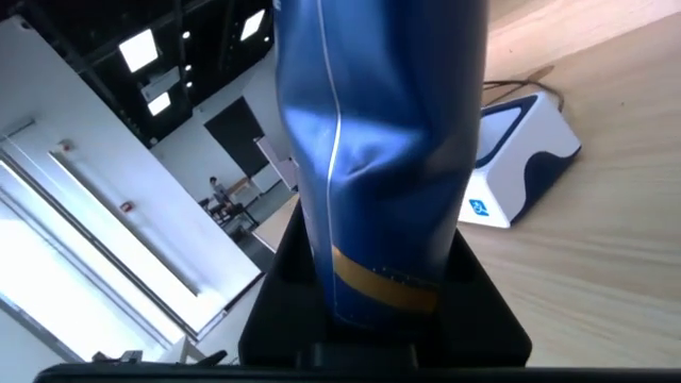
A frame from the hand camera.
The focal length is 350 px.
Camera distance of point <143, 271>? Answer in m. 3.19 m
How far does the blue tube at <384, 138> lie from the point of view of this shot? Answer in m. 0.05 m
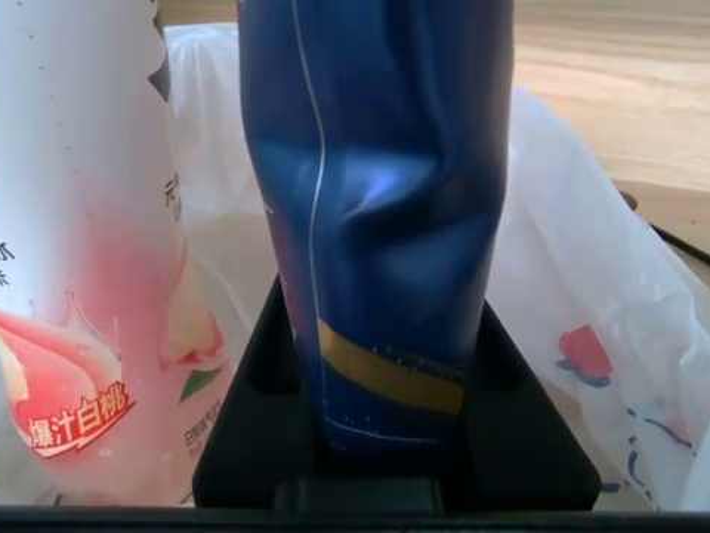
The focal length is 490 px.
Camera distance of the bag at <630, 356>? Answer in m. 0.17 m
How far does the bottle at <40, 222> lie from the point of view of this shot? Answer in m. 0.10 m
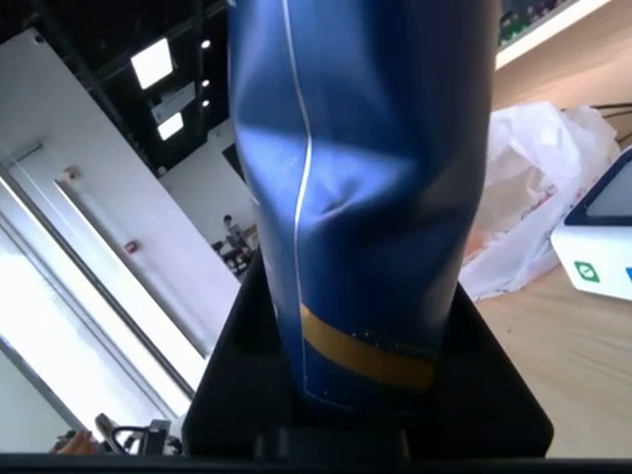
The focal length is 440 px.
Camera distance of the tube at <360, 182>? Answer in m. 0.05 m
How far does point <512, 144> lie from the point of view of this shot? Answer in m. 0.59 m
